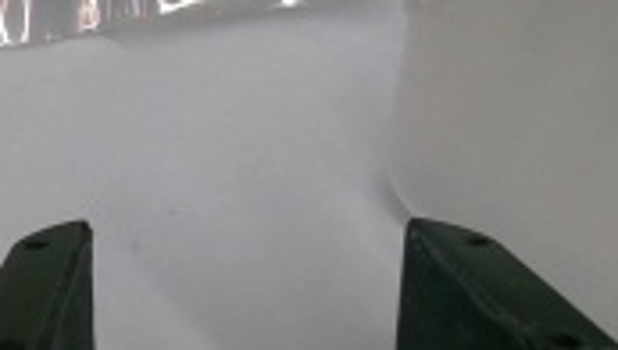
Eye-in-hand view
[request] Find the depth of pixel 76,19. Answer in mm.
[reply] 223 millimetres
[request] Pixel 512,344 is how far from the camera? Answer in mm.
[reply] 75 millimetres
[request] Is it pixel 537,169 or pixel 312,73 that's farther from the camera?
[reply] pixel 312,73
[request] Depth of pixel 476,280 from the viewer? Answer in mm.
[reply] 86 millimetres
